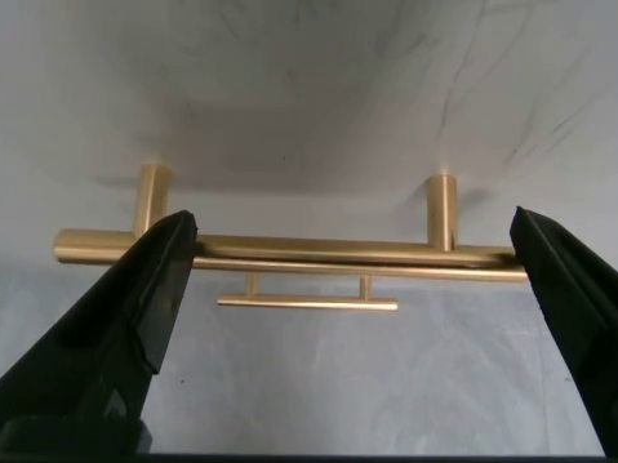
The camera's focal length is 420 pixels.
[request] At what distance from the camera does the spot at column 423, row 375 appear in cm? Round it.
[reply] 52
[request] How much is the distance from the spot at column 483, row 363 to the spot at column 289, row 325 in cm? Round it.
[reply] 25
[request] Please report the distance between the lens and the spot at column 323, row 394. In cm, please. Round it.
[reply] 52
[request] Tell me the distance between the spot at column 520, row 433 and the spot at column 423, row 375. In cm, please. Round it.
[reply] 14
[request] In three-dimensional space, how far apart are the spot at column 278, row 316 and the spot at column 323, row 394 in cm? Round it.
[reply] 11
